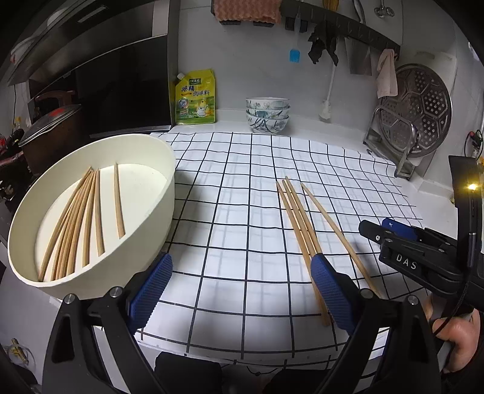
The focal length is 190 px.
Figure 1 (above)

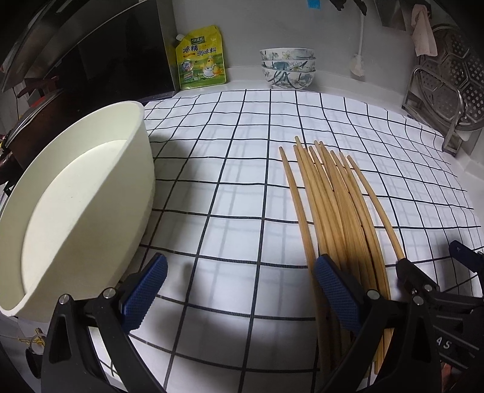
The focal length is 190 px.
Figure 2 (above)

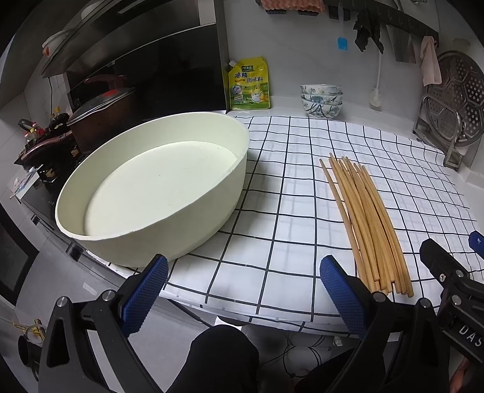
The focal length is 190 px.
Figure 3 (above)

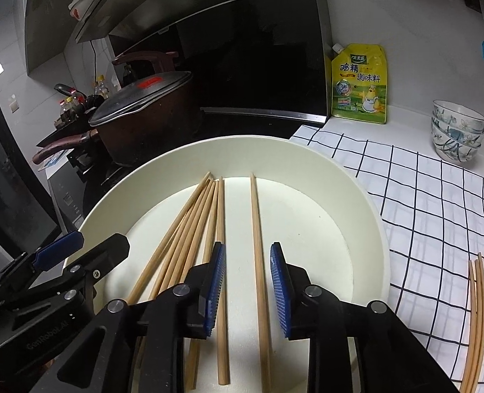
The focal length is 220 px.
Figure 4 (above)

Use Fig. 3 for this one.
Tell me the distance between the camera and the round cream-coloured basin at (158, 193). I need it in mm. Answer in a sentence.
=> I'd estimate 241 mm.
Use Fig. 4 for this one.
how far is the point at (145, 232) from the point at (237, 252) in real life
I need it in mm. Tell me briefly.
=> Looks like 124 mm.
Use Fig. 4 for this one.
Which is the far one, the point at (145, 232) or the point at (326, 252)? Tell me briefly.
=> the point at (145, 232)
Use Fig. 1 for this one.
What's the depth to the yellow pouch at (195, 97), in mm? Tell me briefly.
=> 487 mm from the camera.
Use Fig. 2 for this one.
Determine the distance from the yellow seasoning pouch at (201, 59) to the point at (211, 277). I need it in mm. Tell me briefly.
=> roughly 489 mm
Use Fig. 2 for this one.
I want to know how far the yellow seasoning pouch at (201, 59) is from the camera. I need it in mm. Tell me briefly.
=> Maybe 361 mm.
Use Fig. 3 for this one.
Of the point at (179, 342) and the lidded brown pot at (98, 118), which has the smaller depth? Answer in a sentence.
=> The lidded brown pot at (98, 118) is the nearer one.
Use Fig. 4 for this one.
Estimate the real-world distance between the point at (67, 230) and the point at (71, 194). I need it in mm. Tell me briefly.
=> 176 mm or so.
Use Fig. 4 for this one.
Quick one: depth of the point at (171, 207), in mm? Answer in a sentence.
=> Its depth is about 268 mm.
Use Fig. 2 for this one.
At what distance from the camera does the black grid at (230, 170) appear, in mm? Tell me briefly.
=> Close to 194 mm.
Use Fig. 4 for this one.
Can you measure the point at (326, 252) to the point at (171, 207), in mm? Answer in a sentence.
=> I'd say 194 mm.
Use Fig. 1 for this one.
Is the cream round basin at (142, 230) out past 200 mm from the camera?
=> No
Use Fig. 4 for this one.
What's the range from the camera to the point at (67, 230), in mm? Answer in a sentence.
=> Its depth is about 335 mm.
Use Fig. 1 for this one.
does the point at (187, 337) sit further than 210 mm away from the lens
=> No
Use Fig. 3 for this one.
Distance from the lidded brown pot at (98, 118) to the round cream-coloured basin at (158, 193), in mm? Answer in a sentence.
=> My estimate is 239 mm.
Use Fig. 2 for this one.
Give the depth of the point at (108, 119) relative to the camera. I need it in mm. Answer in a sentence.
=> It's roughly 196 mm from the lens.
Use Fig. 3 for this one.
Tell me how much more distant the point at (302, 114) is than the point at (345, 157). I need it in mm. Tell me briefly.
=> 188 mm more distance.
